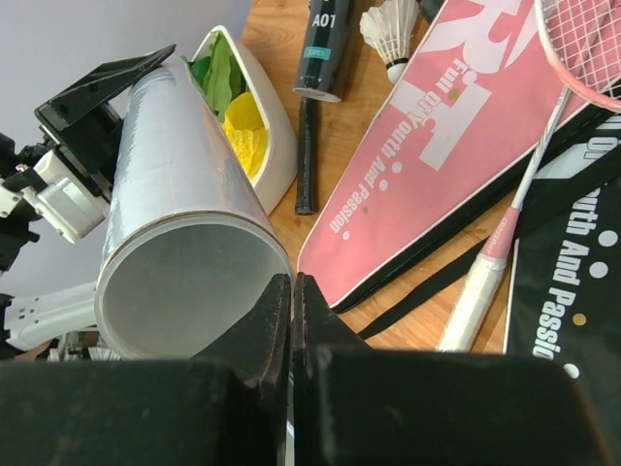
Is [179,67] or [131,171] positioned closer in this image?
[131,171]

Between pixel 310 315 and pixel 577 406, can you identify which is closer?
pixel 577 406

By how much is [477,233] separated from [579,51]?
0.541 feet

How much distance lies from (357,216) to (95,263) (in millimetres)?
634

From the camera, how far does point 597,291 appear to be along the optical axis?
310mm

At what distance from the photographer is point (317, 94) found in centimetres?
54.7

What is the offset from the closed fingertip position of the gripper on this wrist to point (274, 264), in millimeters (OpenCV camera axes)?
(0, -6, -4)

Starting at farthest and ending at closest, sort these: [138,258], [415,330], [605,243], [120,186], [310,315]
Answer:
[415,330]
[605,243]
[120,186]
[138,258]
[310,315]

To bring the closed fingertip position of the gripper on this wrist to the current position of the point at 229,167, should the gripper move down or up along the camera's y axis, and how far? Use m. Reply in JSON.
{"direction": "up", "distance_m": 0.044}

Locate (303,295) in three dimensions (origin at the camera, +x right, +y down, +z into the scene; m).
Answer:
(-0.002, 0.017, 0.114)

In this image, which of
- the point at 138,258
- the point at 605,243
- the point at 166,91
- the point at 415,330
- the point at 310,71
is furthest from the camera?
the point at 310,71

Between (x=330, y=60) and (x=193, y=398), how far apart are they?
533 mm

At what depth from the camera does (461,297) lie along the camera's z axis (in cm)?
37.8

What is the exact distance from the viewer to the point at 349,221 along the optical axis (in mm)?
484

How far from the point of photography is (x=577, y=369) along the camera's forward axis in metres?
0.31

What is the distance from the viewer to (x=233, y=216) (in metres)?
0.13

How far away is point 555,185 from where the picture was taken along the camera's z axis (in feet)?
1.13

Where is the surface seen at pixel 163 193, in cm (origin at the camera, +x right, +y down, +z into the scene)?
(-4.9, -1.3, 13.7)

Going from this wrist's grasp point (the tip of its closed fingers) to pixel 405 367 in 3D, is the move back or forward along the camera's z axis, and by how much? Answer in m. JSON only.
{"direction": "back", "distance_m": 0.115}

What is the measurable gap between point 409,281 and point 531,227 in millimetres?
133

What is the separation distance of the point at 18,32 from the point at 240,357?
79.4 cm

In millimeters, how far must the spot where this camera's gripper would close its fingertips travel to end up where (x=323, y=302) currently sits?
41

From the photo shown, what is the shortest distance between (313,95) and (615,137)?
13.43 inches

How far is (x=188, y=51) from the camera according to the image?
79.2 cm

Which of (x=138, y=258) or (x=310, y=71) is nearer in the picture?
(x=138, y=258)

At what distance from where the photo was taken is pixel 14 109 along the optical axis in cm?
66.7

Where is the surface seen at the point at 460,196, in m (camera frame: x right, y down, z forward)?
(0.139, -0.034, 0.391)
